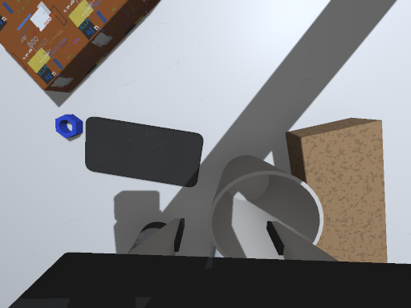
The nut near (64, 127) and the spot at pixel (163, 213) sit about 17 centimetres from each other.
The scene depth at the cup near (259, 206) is 24 centimetres.
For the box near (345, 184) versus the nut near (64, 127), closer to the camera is the box.
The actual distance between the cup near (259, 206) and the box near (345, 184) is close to 9 centimetres.
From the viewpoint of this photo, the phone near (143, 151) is 25 centimetres away.
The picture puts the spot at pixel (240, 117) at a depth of 24 centimetres.
